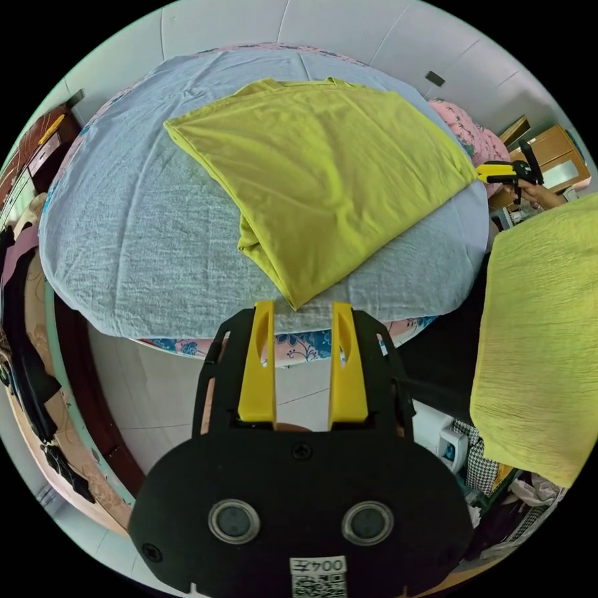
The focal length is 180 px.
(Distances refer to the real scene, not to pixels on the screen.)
Question: distance from the point at (296,157) to the point at (339,181)? No need to be exact. Reply in plain English.
Answer: The direct distance between the point at (296,157) and the point at (339,181) works out to 7 cm.

Question: How much more distant from the viewpoint is the point at (421,211) than the point at (296,157)? No need to be exact. Reply in plain English.
Answer: How much farther the point at (421,211) is than the point at (296,157) from the camera: 4 cm.

Question: what depth is the point at (309,287) at
No need to be exact. Reply in plain English.
Answer: The z-distance from the camera to the point at (309,287) is 20 cm.

Question: Range to the point at (338,153)? No need to be exact. Reply in plain English.
Answer: The point at (338,153) has a depth from the camera of 25 cm.

Question: Distance between the point at (309,287) and the point at (406,198) please
No need to be exact. Reply in plain English.
Answer: The point at (309,287) and the point at (406,198) are 25 cm apart.

Question: Is the point at (406,198) nearer to the camera than the point at (379,409), or the other way round? Reply in plain English.
Answer: From the camera's viewpoint, the closer of the point at (379,409) and the point at (406,198) is the point at (379,409).

